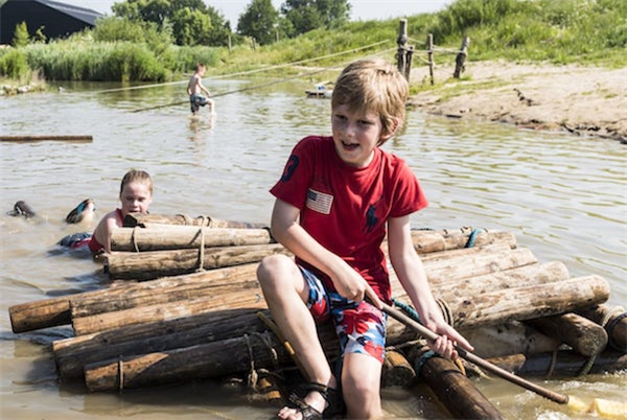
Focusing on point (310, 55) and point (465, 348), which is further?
point (310, 55)

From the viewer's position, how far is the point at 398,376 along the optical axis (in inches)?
136

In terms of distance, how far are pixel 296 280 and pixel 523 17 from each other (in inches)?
1101

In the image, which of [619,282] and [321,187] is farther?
[619,282]

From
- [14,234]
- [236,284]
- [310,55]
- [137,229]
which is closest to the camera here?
[236,284]

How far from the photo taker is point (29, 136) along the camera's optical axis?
1163 centimetres

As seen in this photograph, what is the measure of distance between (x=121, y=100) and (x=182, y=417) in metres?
19.0

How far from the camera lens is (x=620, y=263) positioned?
5.67 metres

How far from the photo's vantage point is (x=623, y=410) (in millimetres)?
3283

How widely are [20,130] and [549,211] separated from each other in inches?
407

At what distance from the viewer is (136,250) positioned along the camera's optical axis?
4773 millimetres

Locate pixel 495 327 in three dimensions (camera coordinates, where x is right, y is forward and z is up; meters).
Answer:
(1.02, 3.89, -0.66)

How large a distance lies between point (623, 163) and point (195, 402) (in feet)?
28.1

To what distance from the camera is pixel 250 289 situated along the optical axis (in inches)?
154

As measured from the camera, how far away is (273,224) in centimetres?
319

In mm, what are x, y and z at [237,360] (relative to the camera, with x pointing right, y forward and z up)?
(-357, 3291, -712)

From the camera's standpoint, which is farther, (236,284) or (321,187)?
(236,284)

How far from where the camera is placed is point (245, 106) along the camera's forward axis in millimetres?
19969

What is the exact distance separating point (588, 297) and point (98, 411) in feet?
8.60

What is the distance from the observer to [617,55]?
727 inches

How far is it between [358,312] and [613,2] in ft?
91.0

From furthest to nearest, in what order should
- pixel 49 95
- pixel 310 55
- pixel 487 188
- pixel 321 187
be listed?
pixel 310 55
pixel 49 95
pixel 487 188
pixel 321 187

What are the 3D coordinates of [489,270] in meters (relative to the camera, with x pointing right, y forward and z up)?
(1.10, 4.34, -0.37)
